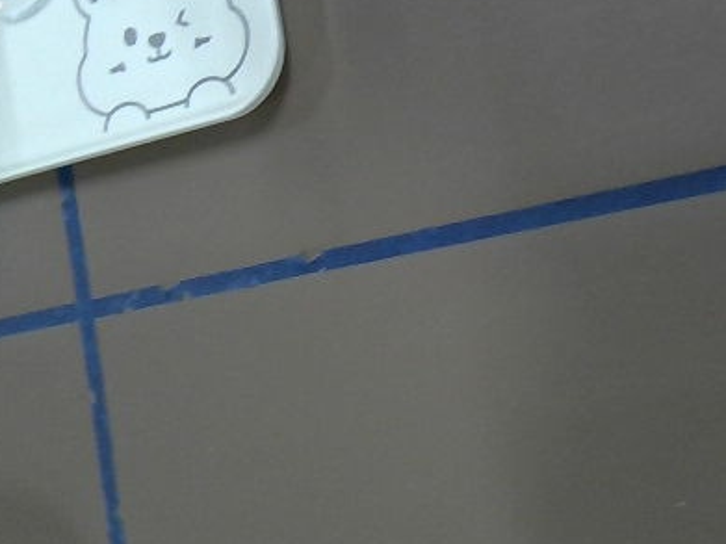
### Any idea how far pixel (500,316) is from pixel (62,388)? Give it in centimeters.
It's about 24.0 centimeters.

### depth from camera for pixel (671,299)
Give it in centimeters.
It's 33.6 centimeters away.

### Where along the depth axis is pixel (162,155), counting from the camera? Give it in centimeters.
That's 43.9 centimeters.

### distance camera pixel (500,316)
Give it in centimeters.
Looks like 36.5 centimeters.

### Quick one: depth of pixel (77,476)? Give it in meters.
Its depth is about 0.458 meters.

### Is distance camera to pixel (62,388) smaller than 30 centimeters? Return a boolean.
False

